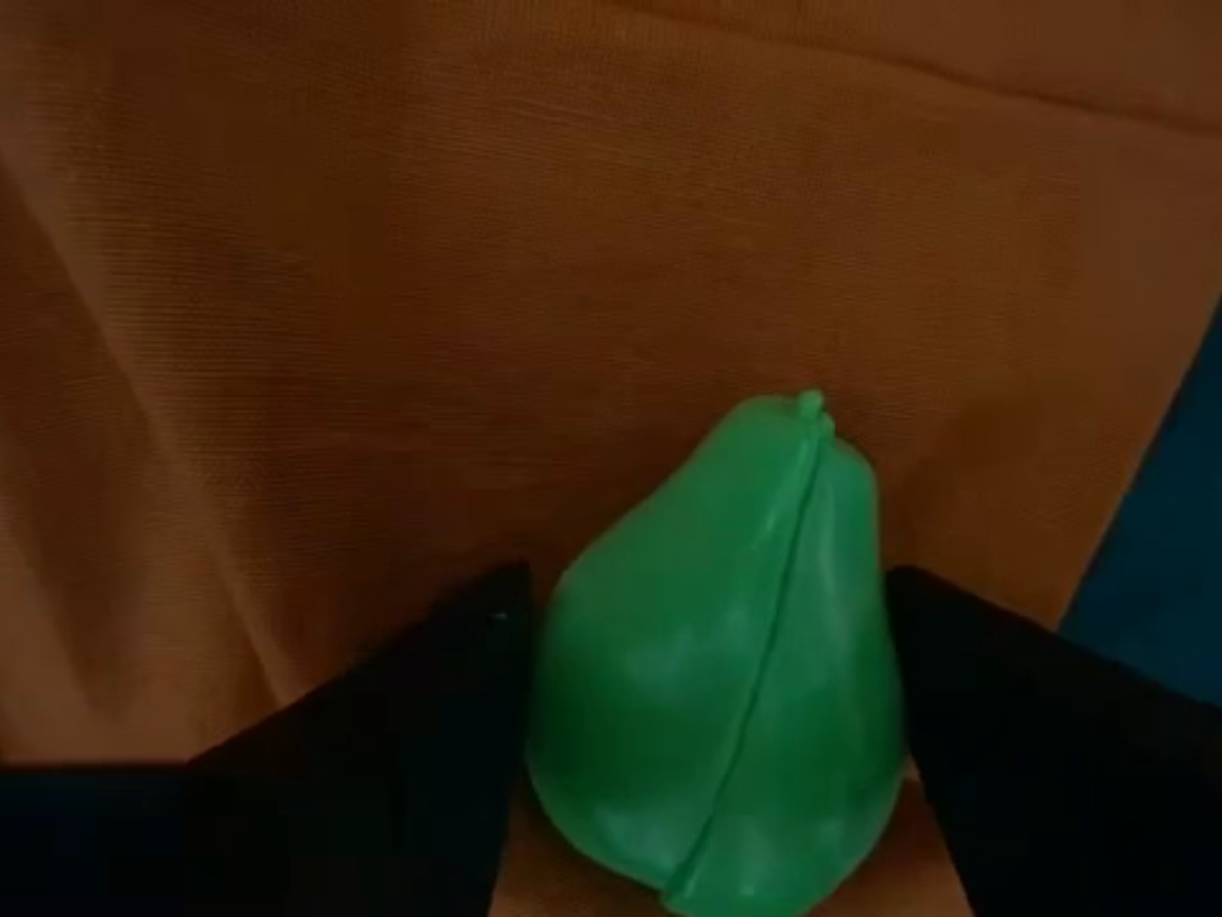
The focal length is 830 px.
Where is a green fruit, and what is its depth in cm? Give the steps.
Location: (719, 701)
Endpoints: (537, 668), (891, 648)
Size in pixels = √((891 - 537)² + (668 - 648)²) = 355 px
Real size ≈ 4.1 cm
Depth = focal length · real size / size in pixels = 830 · 4.1 / 355 = 9.6 cm
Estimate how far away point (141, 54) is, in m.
0.079
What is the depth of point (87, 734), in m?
0.112
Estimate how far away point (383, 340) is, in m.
0.096
